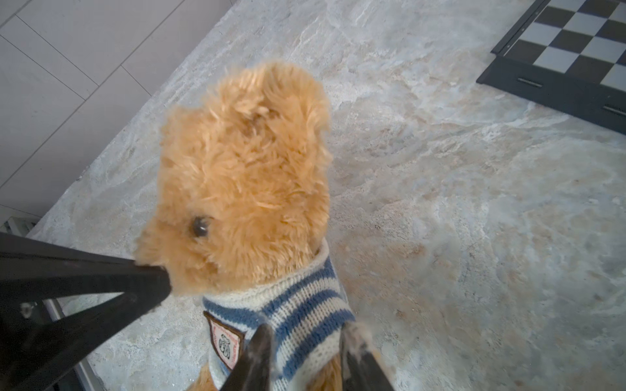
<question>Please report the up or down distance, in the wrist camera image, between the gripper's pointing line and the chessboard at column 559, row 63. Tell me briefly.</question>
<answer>11.2 cm up in the tool frame.</answer>
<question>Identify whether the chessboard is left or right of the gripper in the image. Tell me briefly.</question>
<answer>Right, no doubt.</answer>
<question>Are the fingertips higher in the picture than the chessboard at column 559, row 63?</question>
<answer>No.</answer>
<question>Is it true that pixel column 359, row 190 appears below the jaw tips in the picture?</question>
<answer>No.</answer>
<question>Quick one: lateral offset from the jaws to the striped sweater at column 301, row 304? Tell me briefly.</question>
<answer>My estimate is 0.1 cm right.</answer>
